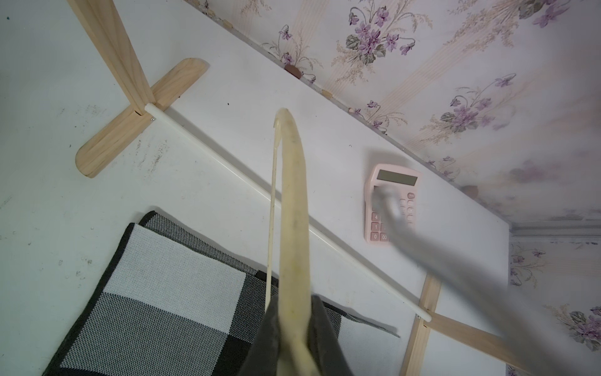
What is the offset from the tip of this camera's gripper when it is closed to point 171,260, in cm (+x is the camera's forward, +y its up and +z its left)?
(18.7, -4.4, 16.7)

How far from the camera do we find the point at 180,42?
35.3 centimetres

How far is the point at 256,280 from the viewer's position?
313mm

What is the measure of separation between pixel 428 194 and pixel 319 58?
0.372m

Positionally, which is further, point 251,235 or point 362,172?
point 362,172

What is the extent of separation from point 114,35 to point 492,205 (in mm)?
841

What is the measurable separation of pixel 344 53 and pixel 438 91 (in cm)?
18.4

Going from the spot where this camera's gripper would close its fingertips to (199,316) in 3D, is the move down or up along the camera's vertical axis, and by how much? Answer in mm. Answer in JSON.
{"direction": "down", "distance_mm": 113}

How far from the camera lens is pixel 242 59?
38.8 cm

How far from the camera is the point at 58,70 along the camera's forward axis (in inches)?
11.28

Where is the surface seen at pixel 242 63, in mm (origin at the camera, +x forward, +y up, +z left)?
(386, 209, 100)

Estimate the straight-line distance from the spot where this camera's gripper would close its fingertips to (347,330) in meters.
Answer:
0.316

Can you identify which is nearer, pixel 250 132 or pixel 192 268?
pixel 192 268

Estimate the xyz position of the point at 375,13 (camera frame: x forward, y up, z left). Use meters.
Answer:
(0.321, 0.246, -0.121)

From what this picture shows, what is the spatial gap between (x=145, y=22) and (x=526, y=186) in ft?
2.755

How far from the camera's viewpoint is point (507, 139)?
16.30 inches

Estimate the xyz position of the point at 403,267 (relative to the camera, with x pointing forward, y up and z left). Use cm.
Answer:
(42.5, -15.5, -21.6)

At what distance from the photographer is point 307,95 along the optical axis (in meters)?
0.423

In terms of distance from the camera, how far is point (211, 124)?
346 millimetres

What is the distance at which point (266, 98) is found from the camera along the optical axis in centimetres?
39.0

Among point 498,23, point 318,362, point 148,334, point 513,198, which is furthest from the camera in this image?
point 513,198

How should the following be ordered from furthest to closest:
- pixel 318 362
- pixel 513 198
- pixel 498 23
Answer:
pixel 513 198, pixel 498 23, pixel 318 362

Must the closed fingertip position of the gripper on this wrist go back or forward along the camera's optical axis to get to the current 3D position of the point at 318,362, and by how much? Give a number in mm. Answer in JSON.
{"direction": "back", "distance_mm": 34}

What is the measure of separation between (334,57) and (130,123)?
0.354 meters

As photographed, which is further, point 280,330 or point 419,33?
point 419,33

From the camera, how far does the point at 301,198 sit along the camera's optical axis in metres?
0.100

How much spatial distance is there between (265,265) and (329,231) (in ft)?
0.416
